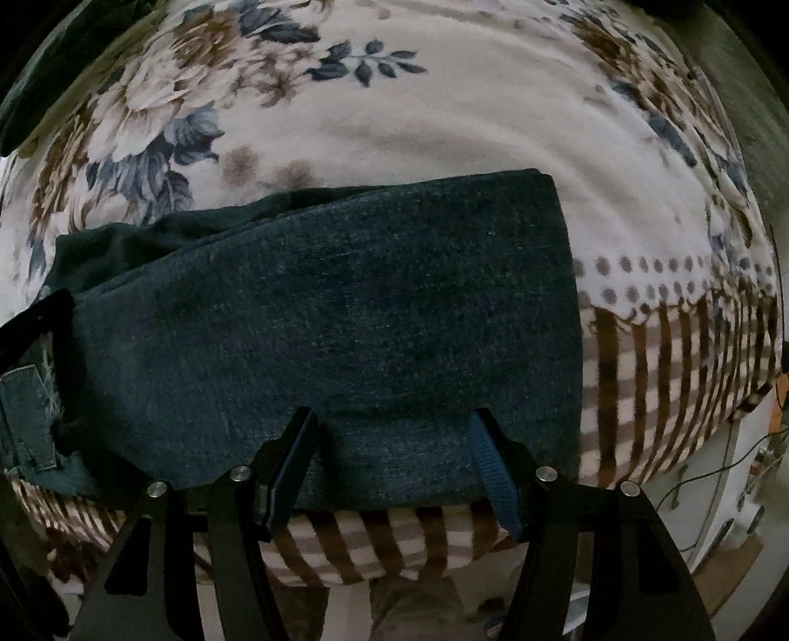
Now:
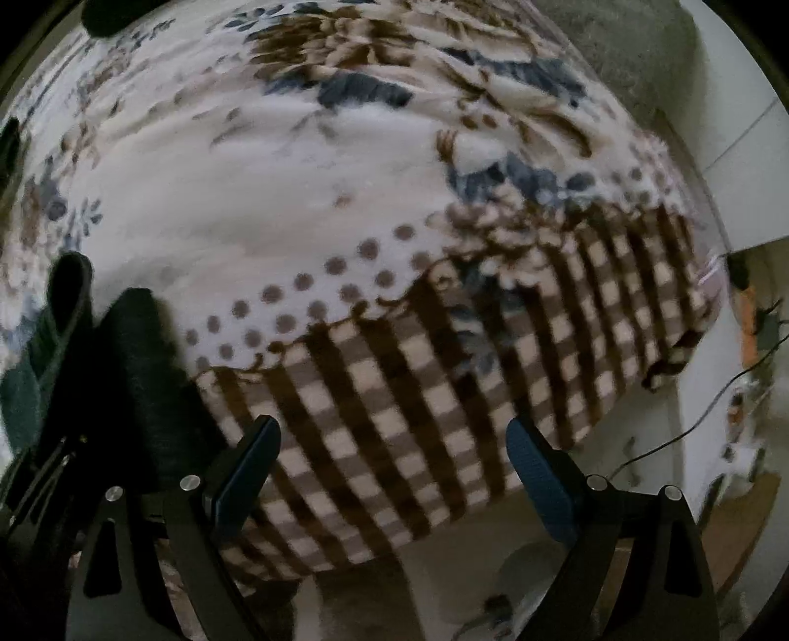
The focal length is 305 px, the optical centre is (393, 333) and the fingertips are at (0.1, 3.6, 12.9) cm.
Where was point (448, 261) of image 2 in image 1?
[711, 290]
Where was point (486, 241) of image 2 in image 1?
[721, 285]
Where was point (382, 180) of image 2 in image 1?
[688, 216]
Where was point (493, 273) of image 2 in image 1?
[721, 307]
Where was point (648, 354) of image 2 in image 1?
[747, 390]
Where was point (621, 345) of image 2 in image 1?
[741, 377]
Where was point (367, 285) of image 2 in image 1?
[684, 287]
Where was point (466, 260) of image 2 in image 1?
[715, 293]
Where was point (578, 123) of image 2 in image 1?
[751, 224]
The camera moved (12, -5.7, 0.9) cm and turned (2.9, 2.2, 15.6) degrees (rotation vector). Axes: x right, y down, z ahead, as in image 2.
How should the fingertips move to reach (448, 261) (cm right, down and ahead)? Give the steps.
Match in image 1: (711, 290)
Lens distortion: too large to triangulate
Estimated depth ≈ 15.0 cm
Right of the camera ≈ 2.8 cm
Down from the camera ≈ -3.7 cm
From the fingertips = (right, down, depth) − fingertips = (2.8, -3.7, 15.0) − (0.1, 3.6, 12.9) = (2.7, -7.3, 2.1) cm
If I closed now, would that point be between the fingertips? no
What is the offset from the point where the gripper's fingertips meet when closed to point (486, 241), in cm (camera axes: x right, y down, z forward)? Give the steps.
Match in image 1: (721, 285)
Lens distortion: too large to triangulate
Estimated depth ≈ 15.1 cm
Right of the camera ≈ 4.9 cm
Down from the camera ≈ -4.9 cm
From the fingertips = (right, down, depth) − fingertips = (4.9, -4.9, 15.1) − (0.1, 3.6, 12.9) = (4.8, -8.5, 2.2) cm
If I closed now, would that point be between the fingertips? no
